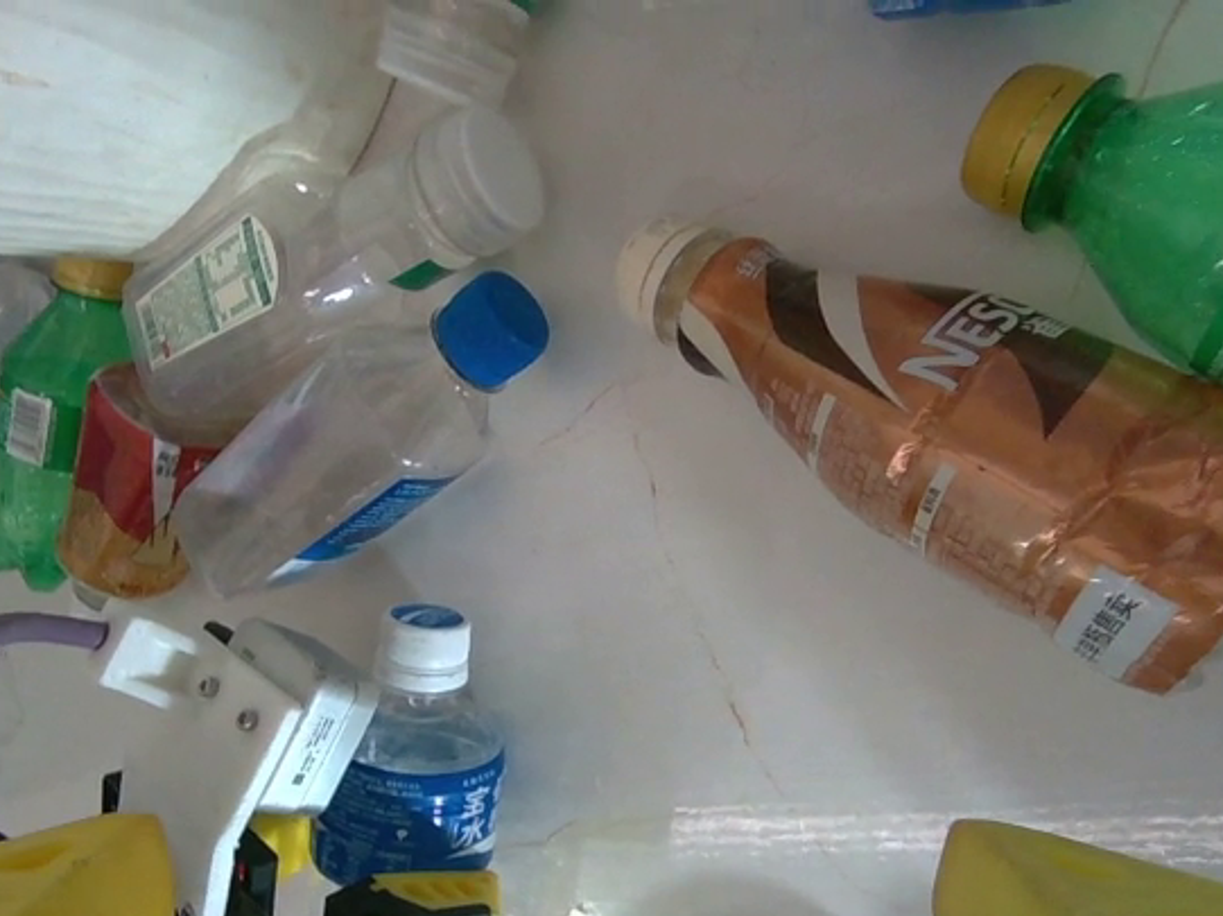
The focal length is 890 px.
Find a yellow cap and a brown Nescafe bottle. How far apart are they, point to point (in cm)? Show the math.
Yellow cap: at (1027, 143), depth: about 18.1 cm
Brown Nescafe bottle: at (955, 476), depth: about 17.3 cm
Difference across the image: about 7.2 cm
Depth difference = 18.1 - 17.3 = 0.8 cm
Straight-line distance = sqrt(difference across the image^2 + depth difference^2) = sqrt(7.2^2 + 0.8^2) = 7.2 cm
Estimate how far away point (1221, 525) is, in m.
0.149
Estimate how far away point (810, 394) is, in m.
0.197
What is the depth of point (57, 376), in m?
0.373
